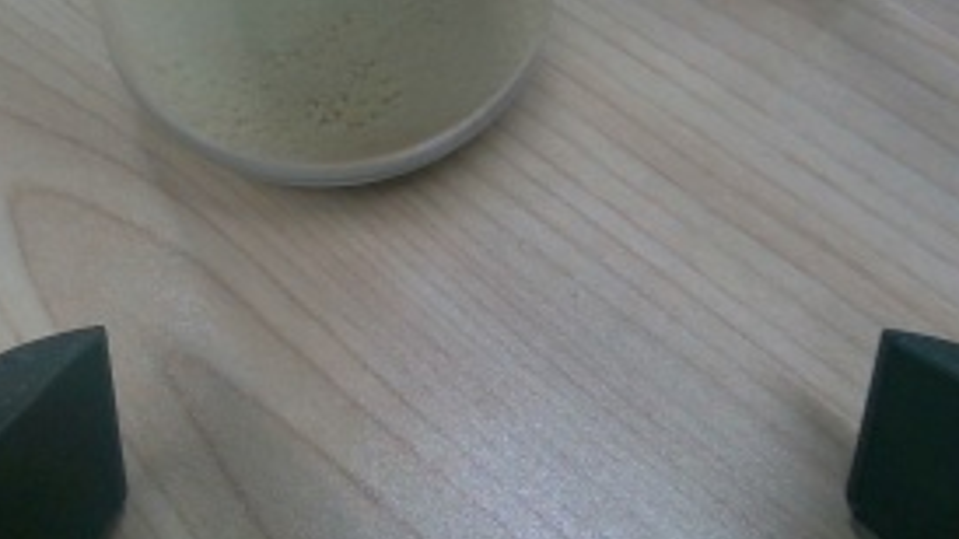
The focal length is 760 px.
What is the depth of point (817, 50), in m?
0.133
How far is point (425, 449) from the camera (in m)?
0.102
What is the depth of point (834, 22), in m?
0.137
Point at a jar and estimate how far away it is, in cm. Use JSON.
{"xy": [323, 26], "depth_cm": 9.1}
